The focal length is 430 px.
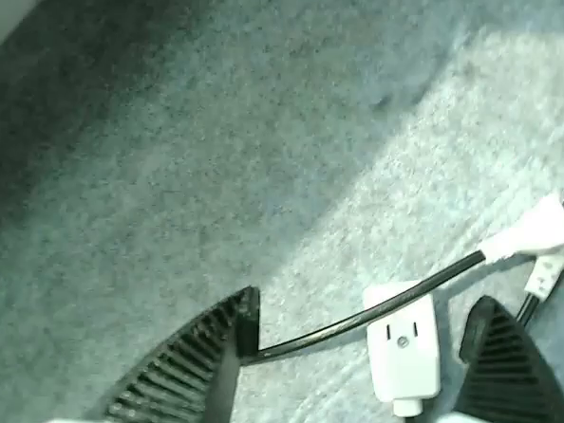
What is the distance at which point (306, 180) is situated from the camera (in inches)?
9.35

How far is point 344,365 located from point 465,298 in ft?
0.226

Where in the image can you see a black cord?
[358,320]

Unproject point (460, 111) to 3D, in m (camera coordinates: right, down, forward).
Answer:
(0.095, -0.053, 0.227)

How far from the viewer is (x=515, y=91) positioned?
0.223 m

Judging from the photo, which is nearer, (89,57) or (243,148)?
(243,148)

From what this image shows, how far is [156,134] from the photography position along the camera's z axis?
0.859 ft

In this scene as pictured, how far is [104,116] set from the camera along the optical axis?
272mm

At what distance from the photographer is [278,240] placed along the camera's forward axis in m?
0.234

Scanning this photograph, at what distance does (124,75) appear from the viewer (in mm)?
275

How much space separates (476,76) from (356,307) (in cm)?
13.9

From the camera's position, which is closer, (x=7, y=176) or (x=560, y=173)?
(x=560, y=173)

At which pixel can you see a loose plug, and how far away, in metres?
[538,236], 0.197 metres

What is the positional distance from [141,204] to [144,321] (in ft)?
0.219

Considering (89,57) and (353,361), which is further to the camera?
(89,57)

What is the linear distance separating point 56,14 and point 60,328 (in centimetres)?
20.8

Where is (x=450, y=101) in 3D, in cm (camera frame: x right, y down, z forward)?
(9.1, -6.0, 22.9)

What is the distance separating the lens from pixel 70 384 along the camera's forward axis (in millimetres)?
238

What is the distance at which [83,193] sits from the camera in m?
0.264
